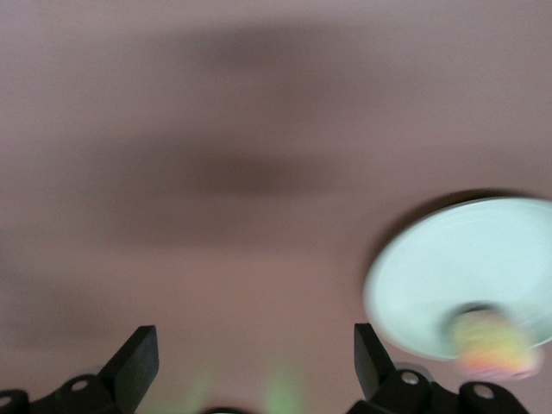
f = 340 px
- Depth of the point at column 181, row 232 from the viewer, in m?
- 0.383 m
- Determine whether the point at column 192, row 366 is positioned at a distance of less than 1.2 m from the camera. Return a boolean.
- true
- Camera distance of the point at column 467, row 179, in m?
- 0.310 m
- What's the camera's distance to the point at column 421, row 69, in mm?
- 267 mm
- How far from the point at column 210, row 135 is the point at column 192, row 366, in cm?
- 38.3 cm
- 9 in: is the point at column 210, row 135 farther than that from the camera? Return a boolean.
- true
